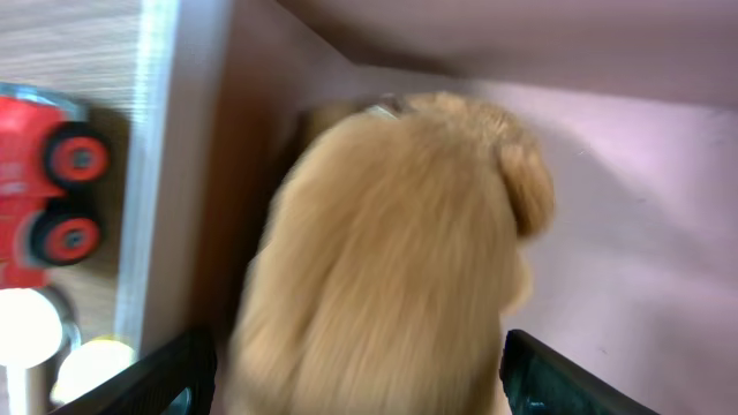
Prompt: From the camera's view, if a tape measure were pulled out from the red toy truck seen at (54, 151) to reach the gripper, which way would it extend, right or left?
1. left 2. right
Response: 2

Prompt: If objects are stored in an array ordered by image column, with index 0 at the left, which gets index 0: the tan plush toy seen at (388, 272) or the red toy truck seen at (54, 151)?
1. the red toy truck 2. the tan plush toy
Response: 1

